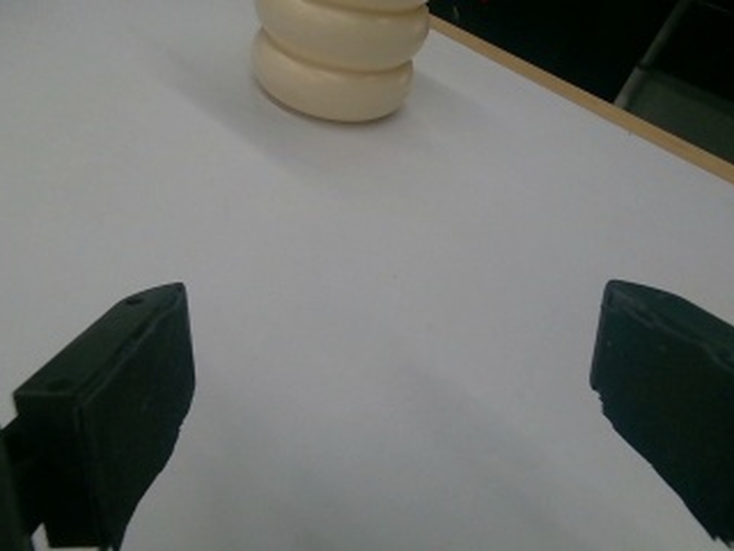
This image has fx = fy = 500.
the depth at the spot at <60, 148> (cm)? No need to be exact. 23 centimetres
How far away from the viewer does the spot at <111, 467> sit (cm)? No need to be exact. 6 centimetres
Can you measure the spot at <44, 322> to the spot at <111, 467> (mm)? 125 millimetres
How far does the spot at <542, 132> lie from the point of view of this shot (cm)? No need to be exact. 36 centimetres
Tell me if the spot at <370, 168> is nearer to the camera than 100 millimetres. No
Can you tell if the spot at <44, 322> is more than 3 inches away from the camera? Yes
